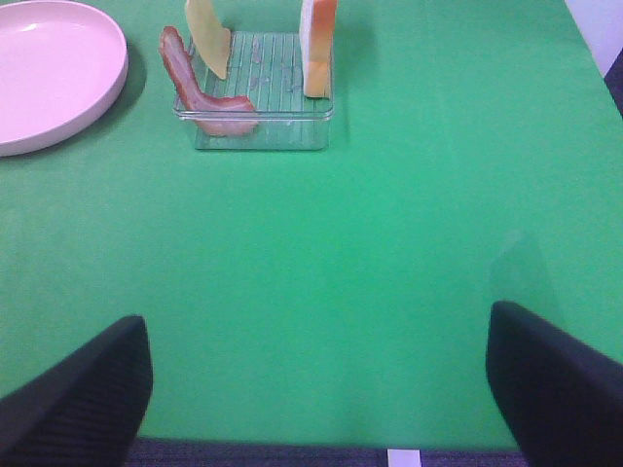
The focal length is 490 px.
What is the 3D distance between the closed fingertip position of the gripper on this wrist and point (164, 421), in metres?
0.232

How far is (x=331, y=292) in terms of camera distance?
1.176ft

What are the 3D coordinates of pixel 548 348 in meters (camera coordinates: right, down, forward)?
(0.045, 0.025, 0.094)

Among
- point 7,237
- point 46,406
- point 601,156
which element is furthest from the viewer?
point 601,156

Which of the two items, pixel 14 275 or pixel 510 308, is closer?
pixel 510 308

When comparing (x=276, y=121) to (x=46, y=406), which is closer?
(x=46, y=406)

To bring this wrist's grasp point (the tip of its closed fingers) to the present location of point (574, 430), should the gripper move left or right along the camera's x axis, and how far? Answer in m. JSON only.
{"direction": "right", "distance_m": 0.046}

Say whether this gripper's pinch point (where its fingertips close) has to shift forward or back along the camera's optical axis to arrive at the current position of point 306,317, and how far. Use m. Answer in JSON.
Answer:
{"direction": "forward", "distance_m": 0.227}

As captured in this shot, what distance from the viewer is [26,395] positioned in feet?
0.271

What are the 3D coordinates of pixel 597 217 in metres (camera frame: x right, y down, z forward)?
(0.230, 0.001, 0.397)

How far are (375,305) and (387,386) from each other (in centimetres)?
5.8

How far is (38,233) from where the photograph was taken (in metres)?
0.388

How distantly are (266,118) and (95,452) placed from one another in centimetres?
33.8

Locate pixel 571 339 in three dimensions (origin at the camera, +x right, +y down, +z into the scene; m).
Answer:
(0.052, 0.024, 0.097)

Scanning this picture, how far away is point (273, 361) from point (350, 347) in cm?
5.4

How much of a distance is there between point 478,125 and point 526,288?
16.7 cm

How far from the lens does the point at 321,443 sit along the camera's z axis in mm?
302

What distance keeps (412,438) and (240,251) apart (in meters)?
0.177

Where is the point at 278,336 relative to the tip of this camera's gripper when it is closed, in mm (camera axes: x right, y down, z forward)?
(-23, 52, 220)

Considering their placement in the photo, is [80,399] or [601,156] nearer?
[80,399]

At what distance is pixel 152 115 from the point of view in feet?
1.513

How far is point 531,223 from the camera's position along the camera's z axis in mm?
393

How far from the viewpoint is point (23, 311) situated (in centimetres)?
35.1

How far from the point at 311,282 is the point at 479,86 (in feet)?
0.895

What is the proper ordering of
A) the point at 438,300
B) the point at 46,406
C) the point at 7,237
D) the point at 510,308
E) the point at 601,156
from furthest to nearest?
1. the point at 601,156
2. the point at 7,237
3. the point at 438,300
4. the point at 510,308
5. the point at 46,406

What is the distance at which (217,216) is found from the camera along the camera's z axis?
15.64 inches

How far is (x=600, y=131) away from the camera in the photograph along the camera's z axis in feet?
1.475
